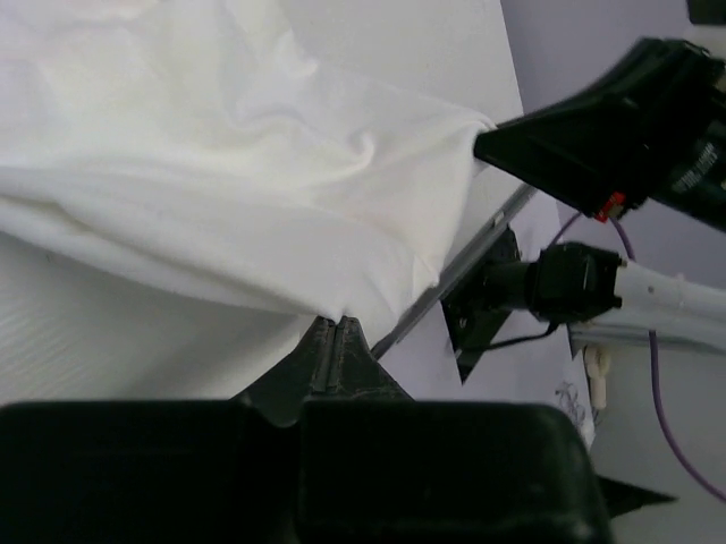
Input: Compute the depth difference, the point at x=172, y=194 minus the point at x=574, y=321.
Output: Estimated -0.25 m.
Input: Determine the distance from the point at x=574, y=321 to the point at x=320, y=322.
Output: Roughly 0.42 m in a straight line.
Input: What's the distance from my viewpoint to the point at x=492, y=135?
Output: 0.28 m or so.
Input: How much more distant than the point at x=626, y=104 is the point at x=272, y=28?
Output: About 0.08 m further away.
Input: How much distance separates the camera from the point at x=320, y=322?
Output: Approximately 0.14 m.
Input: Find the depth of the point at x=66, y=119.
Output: Roughly 0.22 m from the viewpoint.
